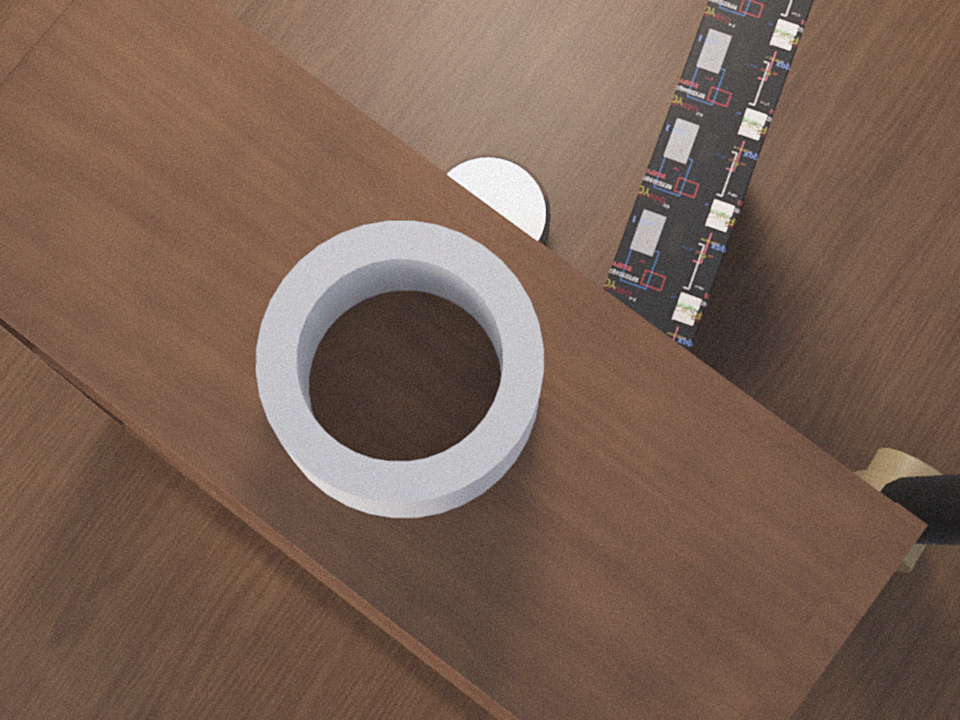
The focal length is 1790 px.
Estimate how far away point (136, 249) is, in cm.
71.2
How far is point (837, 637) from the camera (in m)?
0.680
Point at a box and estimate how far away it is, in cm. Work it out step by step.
Position in the image: (705, 161)
Edge pixels: (657, 142), (751, 175)
Size in the image = √((751 − 657)² + (175 − 142)²) = 100 px
Actual size ≈ 5.2 cm
Depth = focal length × actual size / size in the image = 1790 × 5.2 / 100 = 93.1 cm
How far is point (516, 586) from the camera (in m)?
0.685
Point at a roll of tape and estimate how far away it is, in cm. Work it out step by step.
Position in the image: (361, 278)
Edge pixels: (399, 221), (399, 517)
Size in the image = 517 − 221 = 296 px
Actual size ≈ 11.1 cm
Depth = focal length × actual size / size in the image = 1790 × 11.1 / 296 = 67.1 cm
